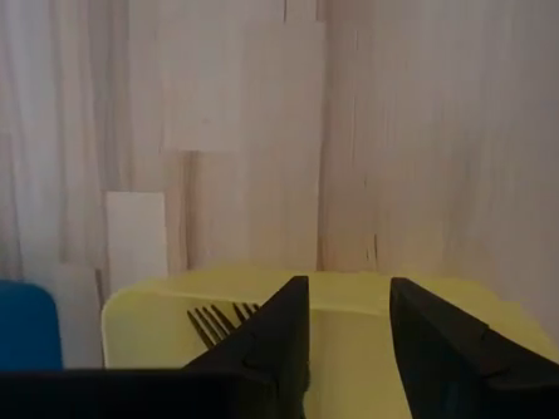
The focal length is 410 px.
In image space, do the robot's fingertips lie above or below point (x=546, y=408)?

Above.

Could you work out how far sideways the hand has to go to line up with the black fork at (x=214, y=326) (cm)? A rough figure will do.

Left by 7 cm.

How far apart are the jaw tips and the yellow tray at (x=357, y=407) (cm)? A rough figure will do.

About 15 cm.

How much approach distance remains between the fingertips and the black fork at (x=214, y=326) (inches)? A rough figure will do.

About 4 in.

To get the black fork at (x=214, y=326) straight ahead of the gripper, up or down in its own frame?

Down.

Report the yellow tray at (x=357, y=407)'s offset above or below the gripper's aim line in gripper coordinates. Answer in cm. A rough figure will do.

Down by 12 cm.

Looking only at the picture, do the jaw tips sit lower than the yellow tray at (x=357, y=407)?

No.

